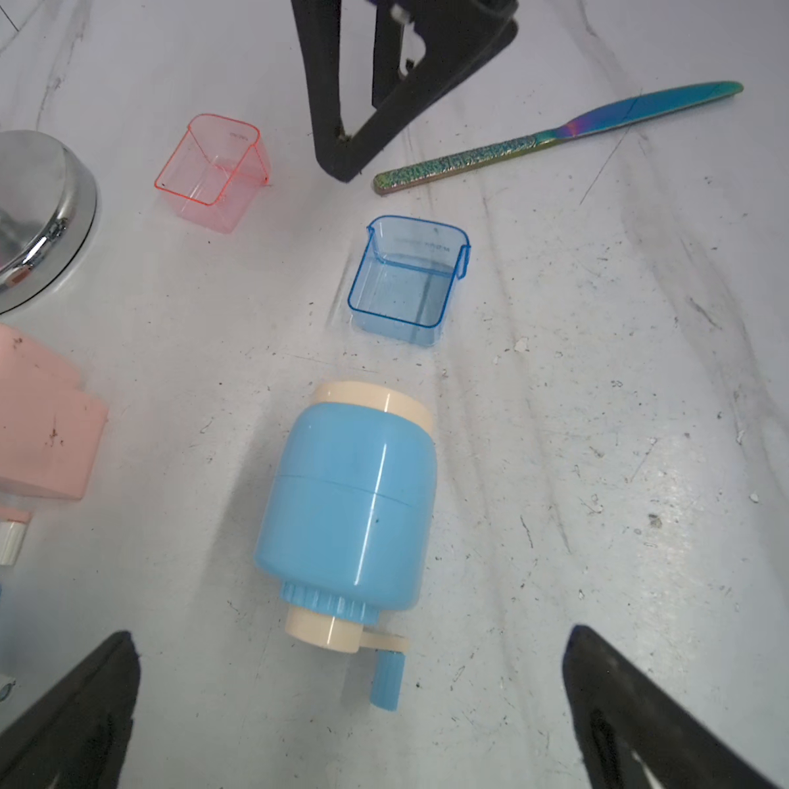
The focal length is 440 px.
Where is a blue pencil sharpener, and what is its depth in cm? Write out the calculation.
Pixel: (343, 535)
Edges: (262, 524), (423, 555)
Size in pixels = √((423 − 262)² + (555 − 524)²) = 164 px
True size ≈ 5.2 cm
Depth = focal length × true size / size in pixels = 440 × 5.2 / 164 = 14.0 cm
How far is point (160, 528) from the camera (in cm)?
22.3
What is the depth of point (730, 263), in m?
0.231
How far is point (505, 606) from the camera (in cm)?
18.9
